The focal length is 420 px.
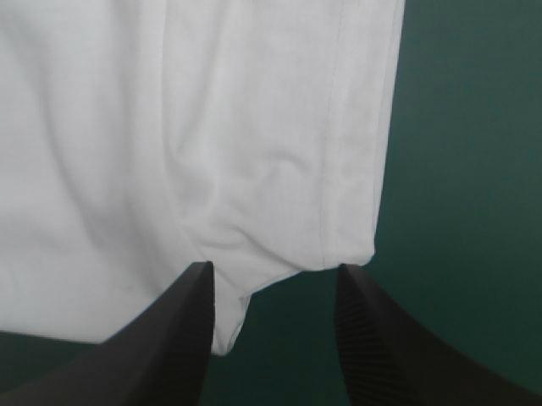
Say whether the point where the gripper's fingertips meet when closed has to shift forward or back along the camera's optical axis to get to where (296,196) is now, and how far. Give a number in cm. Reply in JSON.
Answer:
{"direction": "forward", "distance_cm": 6.7}

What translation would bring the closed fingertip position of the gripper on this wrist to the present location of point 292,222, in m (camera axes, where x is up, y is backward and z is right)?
(0.014, -0.071, 0.009)

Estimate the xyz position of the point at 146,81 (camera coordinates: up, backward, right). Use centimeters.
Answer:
(4.5, -18.3, -5.4)

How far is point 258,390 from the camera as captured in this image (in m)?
0.215

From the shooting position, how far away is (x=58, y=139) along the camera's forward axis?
19.0 cm

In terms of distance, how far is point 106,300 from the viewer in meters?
0.206

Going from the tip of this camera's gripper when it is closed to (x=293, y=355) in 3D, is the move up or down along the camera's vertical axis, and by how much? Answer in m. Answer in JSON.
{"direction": "down", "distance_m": 0.054}

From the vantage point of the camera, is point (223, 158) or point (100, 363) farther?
point (223, 158)

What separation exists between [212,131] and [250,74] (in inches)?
1.17

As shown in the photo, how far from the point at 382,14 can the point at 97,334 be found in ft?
0.654

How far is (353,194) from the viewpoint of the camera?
18.8 cm

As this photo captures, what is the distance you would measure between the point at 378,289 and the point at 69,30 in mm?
163

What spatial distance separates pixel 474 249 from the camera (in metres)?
0.192

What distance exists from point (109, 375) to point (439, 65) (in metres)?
0.165

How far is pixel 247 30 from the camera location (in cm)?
17.6

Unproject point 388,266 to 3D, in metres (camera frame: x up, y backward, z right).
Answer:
(-0.039, -0.196, 0.055)

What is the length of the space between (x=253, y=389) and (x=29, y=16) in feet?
0.662

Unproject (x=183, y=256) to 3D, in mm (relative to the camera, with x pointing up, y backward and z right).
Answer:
(-34, -197, -41)

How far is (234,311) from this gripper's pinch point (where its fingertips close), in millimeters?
87

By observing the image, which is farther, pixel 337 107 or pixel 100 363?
pixel 337 107

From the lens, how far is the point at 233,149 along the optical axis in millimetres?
186

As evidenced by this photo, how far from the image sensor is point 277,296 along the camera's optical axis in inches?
7.98

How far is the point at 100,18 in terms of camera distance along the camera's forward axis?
17.7 centimetres

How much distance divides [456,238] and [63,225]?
0.181 meters
